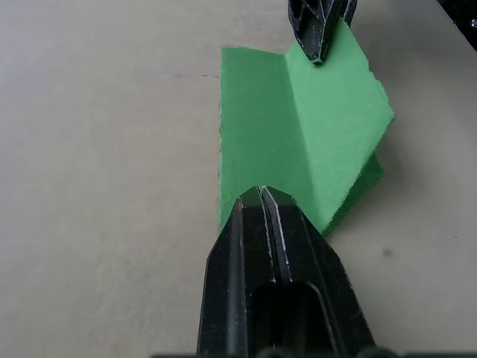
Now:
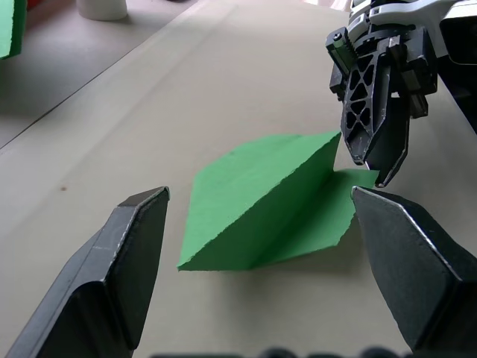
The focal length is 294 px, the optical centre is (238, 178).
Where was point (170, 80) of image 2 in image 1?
out of view
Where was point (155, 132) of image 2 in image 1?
out of view
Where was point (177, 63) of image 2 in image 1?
out of view
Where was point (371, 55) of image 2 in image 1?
out of view
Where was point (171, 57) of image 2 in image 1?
out of view
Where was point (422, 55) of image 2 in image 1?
out of view
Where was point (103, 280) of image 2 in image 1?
on the gripper
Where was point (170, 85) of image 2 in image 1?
out of view
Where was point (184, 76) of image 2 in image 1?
out of view
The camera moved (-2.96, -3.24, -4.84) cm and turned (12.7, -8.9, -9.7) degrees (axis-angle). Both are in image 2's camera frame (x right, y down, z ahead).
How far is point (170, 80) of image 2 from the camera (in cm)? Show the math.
Same point in image 1: out of view, so can't triangulate
Estimated depth ~ 31.7 cm
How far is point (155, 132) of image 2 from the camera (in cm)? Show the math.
Same point in image 1: out of view, so can't triangulate
Estimated depth ~ 24.9 cm
